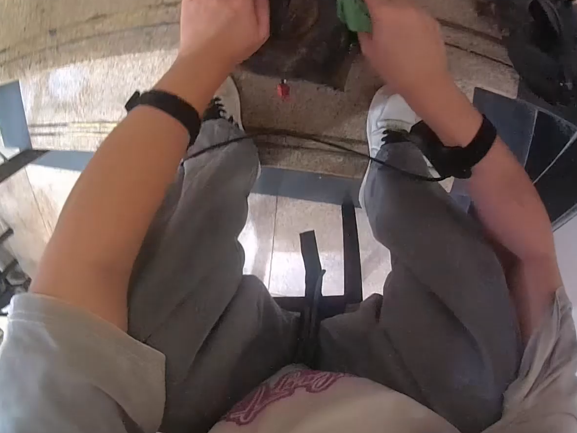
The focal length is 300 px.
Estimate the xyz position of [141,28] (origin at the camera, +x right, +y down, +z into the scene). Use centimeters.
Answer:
(-21.8, -30.0, 36.7)

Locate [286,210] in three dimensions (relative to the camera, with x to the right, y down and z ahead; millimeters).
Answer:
(-7, -18, 963)

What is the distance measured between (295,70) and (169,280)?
0.286 m

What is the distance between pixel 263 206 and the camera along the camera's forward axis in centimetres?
95.8

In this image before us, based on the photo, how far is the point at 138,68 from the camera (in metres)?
0.564

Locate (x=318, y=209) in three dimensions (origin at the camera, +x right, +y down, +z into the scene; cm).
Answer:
(9.6, -2.0, 94.6)

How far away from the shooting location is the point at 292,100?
575mm

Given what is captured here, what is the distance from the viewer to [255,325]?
0.292m

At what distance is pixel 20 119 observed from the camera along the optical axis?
2.095 ft

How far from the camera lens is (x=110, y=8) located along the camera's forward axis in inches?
13.57

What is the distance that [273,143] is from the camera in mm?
618

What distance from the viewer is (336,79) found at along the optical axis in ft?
1.149

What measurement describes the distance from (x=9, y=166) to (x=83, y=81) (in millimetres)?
479

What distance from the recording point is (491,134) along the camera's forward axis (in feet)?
0.813
